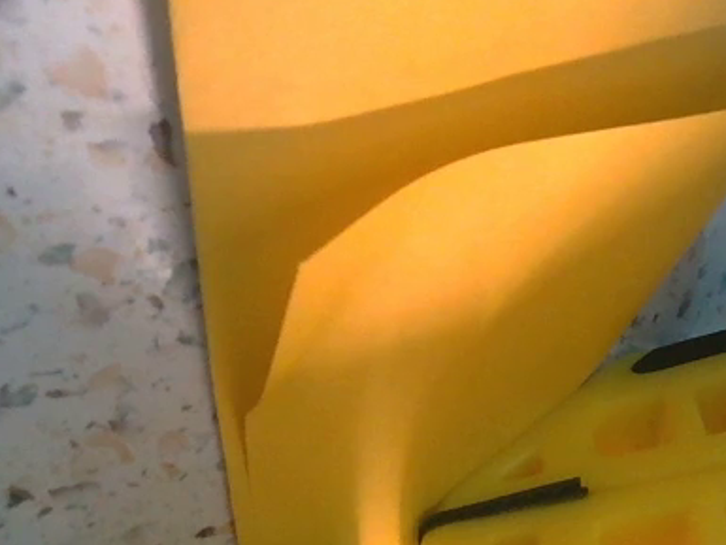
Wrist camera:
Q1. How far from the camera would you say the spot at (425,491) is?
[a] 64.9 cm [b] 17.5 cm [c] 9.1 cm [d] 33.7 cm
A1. c

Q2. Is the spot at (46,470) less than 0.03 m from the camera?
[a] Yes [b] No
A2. b

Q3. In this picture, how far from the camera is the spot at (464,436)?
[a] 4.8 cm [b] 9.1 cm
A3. b

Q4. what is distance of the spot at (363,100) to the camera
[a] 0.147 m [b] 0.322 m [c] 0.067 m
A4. c

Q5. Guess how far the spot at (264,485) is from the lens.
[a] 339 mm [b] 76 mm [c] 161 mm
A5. b

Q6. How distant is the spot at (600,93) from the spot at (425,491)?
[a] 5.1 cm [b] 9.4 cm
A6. a

